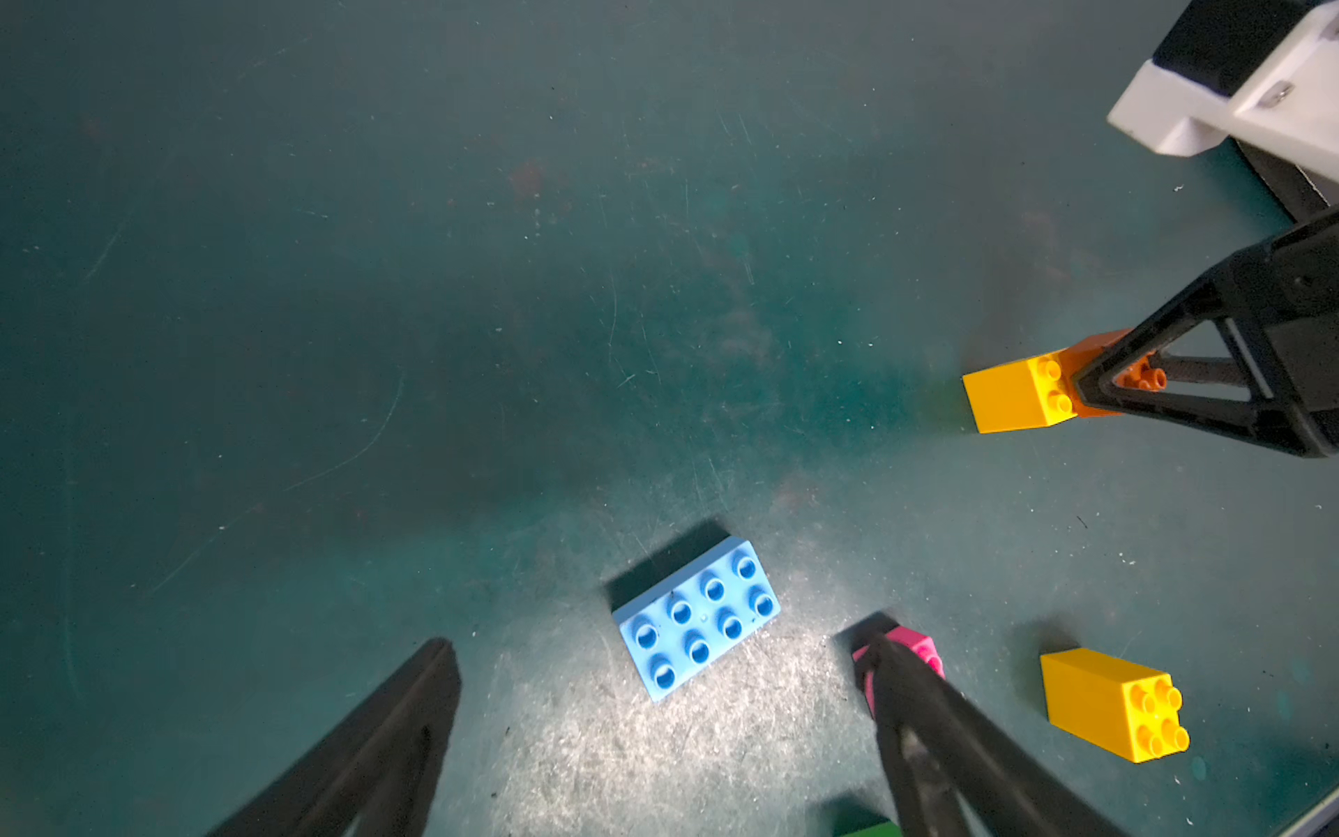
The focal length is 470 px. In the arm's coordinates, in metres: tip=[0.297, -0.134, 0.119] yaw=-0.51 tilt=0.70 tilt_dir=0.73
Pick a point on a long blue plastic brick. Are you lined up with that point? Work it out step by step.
Long blue plastic brick: at (713, 602)
Spot straight below the gripper: (598, 585)
Offset right in the picture ≈ 0.042 m
Offset up in the picture ≈ -0.004 m
Picture right, in the arm's axes = (cos(yaw), sin(yaw)) = (cos(-0.51), sin(-0.51)) = (0.873, -0.488)
Picture up, in the arm's axes = (-sin(yaw), cos(yaw)) = (0.488, 0.873)
Move = offset right × picture right + offset up × picture up = 0.042 × (0.873, -0.488) + (-0.004) × (0.488, 0.873) = (0.035, -0.024) m
Goal = tip + move = (0.297, -0.134) + (0.035, -0.024) = (0.332, -0.158) m
Length of the move = √(0.035² + (-0.024)²) = 0.042 m
Lined up (within 0.02 m)? 0.042 ≥ 0.02, so no
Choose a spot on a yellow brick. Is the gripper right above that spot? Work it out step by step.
Yellow brick: at (1113, 702)
Spot straight below the gripper: (598, 585)
Offset right in the picture ≈ 0.235 m
Offset up in the picture ≈ -0.053 m
Picture right, in the arm's axes = (cos(yaw), sin(yaw)) = (cos(-0.51), sin(-0.51)) = (0.873, -0.488)
Picture up, in the arm's axes = (-sin(yaw), cos(yaw)) = (0.488, 0.873)
Move = offset right × picture right + offset up × picture up = 0.235 × (0.873, -0.488) + (-0.053) × (0.488, 0.873) = (0.179, -0.161) m
Goal = tip + move = (0.297, -0.134) + (0.179, -0.161) = (0.476, -0.295) m
Length of the move = √(0.179² + (-0.161)²) = 0.241 m
Lined up (within 0.02 m)? 0.241 ≥ 0.02, so no
